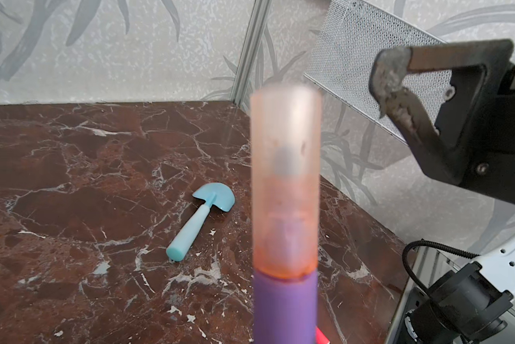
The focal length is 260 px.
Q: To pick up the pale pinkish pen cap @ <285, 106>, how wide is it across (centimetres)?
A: Around 1.4 centimetres
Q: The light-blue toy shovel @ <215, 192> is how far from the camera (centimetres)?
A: Around 48.3 centimetres
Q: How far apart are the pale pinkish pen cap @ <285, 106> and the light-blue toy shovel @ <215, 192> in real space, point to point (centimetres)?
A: Around 45.2 centimetres
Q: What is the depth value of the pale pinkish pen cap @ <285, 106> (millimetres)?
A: Around 49 millimetres
